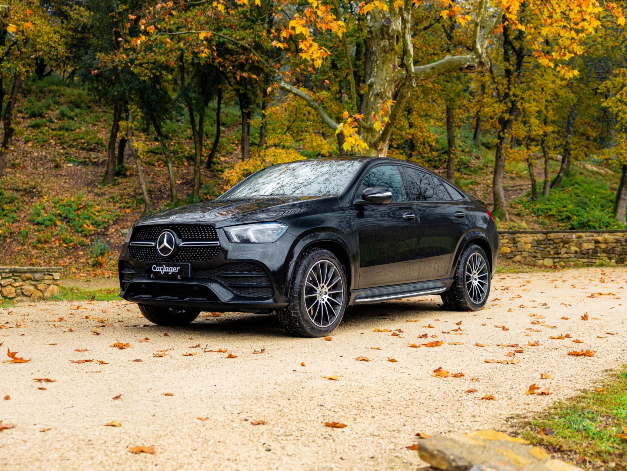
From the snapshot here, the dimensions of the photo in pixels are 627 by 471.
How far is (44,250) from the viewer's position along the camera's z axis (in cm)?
1938

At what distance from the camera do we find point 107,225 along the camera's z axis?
22094 millimetres

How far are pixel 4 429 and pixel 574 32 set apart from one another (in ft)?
44.3

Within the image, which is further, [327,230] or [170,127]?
[170,127]

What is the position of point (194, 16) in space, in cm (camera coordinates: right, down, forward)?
(-331, -609, 1668)

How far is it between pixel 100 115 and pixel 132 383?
31.1 meters

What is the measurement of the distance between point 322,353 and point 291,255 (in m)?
0.96

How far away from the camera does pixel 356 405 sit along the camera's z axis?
361 cm

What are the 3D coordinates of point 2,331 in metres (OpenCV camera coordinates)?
(-3.40, 1.05, 6.52)

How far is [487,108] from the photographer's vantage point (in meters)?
23.8

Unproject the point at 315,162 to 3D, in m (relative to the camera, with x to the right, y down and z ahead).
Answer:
(0.02, -0.89, 7.29)

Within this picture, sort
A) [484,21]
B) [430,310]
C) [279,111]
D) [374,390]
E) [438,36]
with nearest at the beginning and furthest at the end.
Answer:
[374,390], [430,310], [484,21], [279,111], [438,36]

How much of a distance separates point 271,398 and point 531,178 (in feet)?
89.6

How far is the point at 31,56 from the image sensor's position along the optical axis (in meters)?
18.2

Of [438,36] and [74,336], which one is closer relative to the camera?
[74,336]

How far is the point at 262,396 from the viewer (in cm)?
376

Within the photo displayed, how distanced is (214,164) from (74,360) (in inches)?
989

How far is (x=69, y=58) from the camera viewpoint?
24735 millimetres

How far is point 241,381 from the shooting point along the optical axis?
163 inches

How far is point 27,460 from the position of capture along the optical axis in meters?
2.68

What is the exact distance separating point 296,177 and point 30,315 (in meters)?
4.26

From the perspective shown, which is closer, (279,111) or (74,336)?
(74,336)

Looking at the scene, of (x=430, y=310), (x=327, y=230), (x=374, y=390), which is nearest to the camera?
(x=374, y=390)
